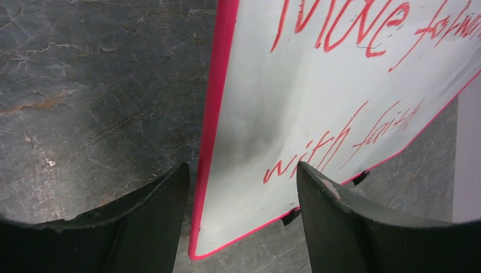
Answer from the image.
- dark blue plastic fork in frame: NO.
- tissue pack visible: NO.
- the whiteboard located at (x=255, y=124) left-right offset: Right: 8 mm.
